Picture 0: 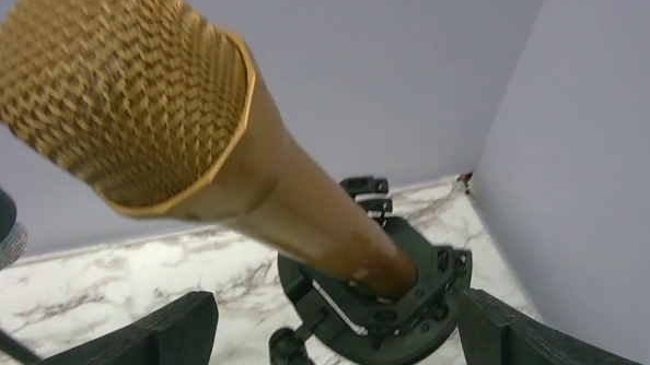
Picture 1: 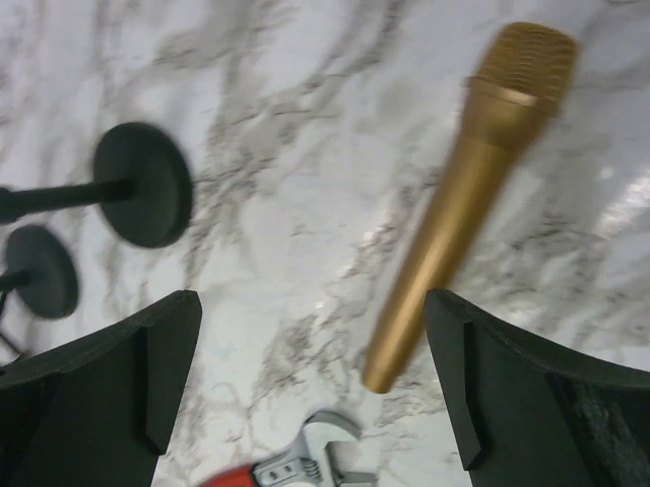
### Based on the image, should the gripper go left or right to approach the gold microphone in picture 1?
right

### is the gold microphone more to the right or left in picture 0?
left

